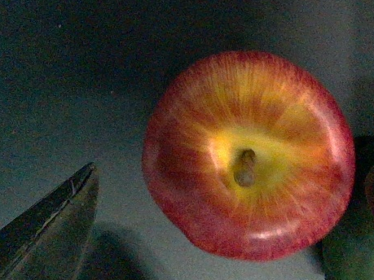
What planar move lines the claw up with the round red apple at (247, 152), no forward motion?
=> Right by 0.5 centimetres; up by 0.6 centimetres
